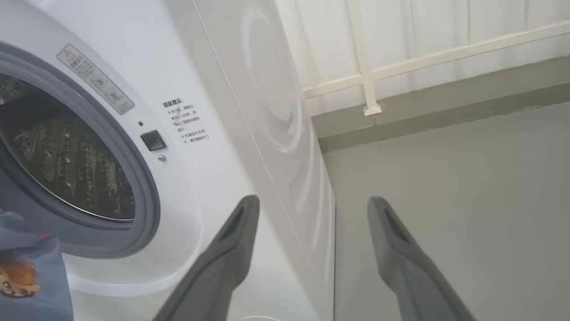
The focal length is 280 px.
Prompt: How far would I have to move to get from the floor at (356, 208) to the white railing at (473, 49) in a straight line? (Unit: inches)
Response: I'd say 30.5 inches.

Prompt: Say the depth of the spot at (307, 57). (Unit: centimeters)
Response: 116.5 centimeters or so.

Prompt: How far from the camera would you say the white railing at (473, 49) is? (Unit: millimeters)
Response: About 1002 millimeters from the camera.

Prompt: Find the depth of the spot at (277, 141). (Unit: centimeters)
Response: 42.3 centimeters or so.

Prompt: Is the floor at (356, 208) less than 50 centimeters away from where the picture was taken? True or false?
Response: false

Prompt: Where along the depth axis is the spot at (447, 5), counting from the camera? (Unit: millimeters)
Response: Maybe 976 millimeters.

